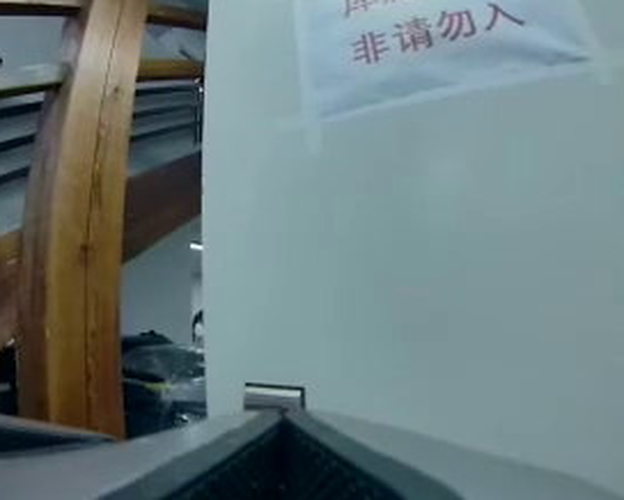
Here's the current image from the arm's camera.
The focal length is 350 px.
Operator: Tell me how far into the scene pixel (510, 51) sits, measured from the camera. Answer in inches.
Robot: 11.2 in
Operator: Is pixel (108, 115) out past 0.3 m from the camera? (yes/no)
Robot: yes
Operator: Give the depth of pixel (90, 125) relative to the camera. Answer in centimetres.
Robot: 55.6 cm
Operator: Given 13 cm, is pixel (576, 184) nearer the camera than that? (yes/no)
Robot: no
